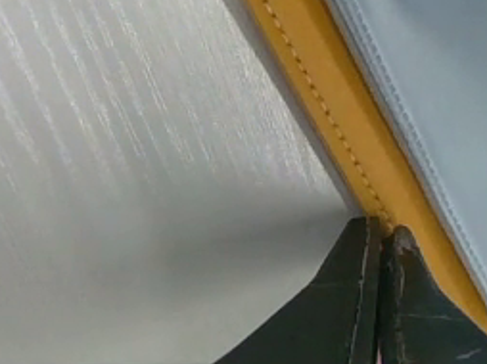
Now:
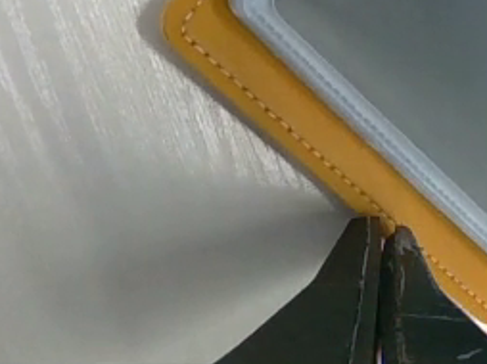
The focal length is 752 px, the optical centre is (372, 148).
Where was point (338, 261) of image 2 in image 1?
on the gripper
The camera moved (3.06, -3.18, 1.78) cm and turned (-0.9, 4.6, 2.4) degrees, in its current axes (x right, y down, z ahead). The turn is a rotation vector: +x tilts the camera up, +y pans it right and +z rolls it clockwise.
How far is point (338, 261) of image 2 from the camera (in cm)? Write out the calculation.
In image 1: it moves with the camera, so can't triangulate
Depth by eye ≈ 11.9 cm
